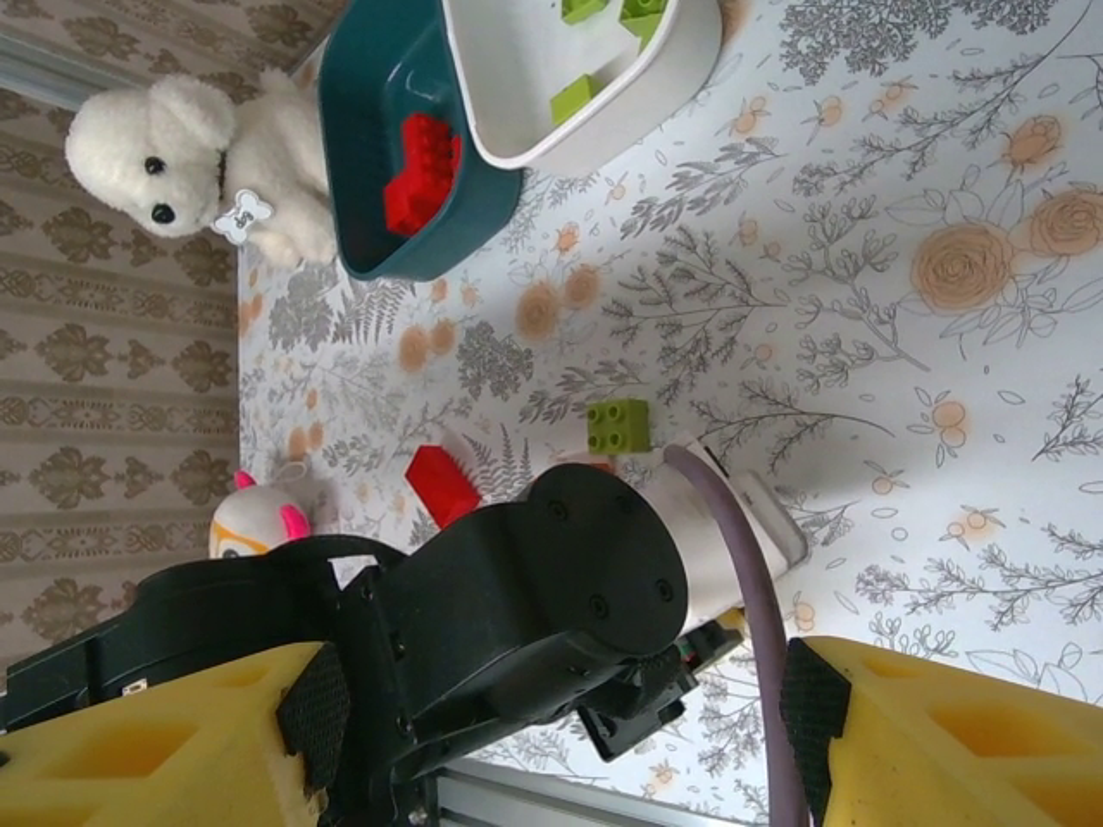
[request] The gripper's maximum opening is 9 centimetres. Is the lime green brick near (617, 429) narrow enough to go between the fingers?
[reply] Yes
[request] Toward the white tub near (519, 55), does the lime green brick near (617, 429) need to move up or down in the image?
[reply] up
